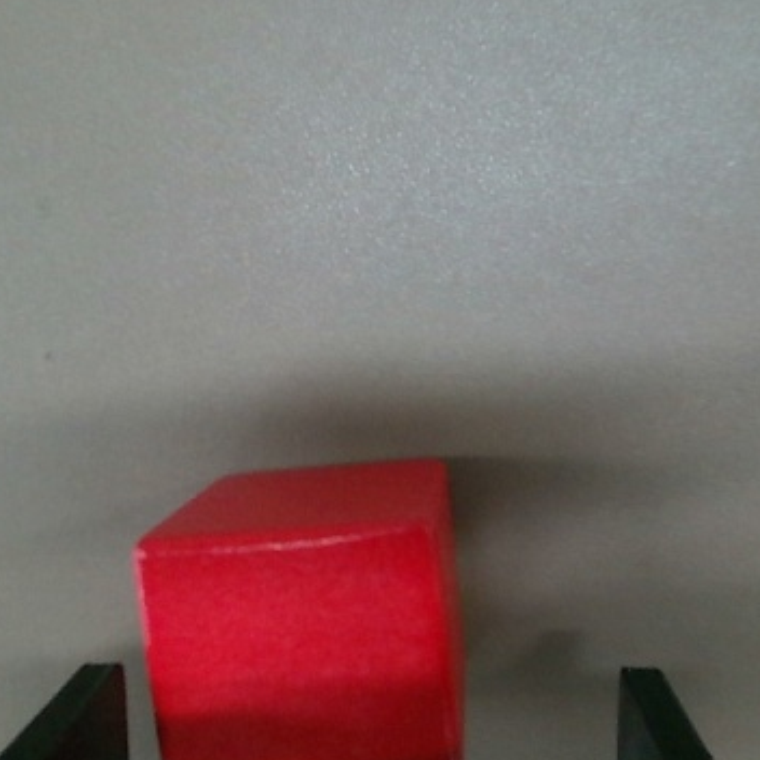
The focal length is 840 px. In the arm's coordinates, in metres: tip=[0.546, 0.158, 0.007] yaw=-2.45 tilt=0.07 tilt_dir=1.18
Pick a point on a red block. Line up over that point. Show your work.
Red block: at (299, 588)
Spot straight below the gripper: (375, 686)
Offset right in the image ≈ -0.005 m
Offset up in the image ≈ 0.036 m
Image right, in the arm's axes = (cos(yaw), sin(yaw)) = (cos(-2.45), sin(-2.45)) = (-0.770, -0.638)
Image up, in the arm's axes = (-sin(yaw), cos(yaw)) = (0.638, -0.770)
Move = offset right · image right + offset up · image up = -0.005 · (-0.770, -0.638) + 0.036 · (0.638, -0.770) = (0.027, -0.025) m
Goal = tip + move = (0.546, 0.158) + (0.027, -0.025) = (0.573, 0.133) m
Distance to move = √(0.027² + (-0.025)²) = 0.037 m
Lined up already (within 0.02 m)? 0.037 ≥ 0.02, so no
